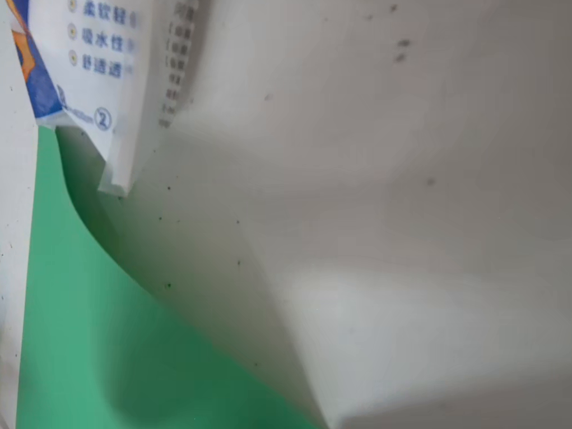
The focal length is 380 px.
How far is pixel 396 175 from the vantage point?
0.293ft

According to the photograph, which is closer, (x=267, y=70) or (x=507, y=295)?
(x=507, y=295)

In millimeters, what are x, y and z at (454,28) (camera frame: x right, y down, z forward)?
(29, -31, 83)

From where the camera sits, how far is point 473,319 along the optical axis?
0.279 feet

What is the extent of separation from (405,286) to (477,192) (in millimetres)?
22

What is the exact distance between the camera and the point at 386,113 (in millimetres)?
89

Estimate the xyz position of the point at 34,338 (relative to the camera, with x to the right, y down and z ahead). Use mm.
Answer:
(-165, 77, 212)

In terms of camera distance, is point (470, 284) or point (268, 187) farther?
point (268, 187)

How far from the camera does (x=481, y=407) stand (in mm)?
86

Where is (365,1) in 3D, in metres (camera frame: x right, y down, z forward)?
(0.015, -0.041, 0.090)

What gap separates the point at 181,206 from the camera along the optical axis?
0.12 m

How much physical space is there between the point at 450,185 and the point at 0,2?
25.9 cm

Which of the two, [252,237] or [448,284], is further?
[252,237]

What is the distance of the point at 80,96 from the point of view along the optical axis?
0.10 metres

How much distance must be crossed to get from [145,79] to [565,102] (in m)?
0.09

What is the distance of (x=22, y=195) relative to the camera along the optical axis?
0.20m

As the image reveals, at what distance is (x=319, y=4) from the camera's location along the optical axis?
95 mm

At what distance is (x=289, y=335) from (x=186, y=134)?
66mm

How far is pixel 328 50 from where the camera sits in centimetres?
9.4

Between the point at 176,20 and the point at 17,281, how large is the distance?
216 mm

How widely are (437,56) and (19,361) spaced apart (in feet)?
0.98
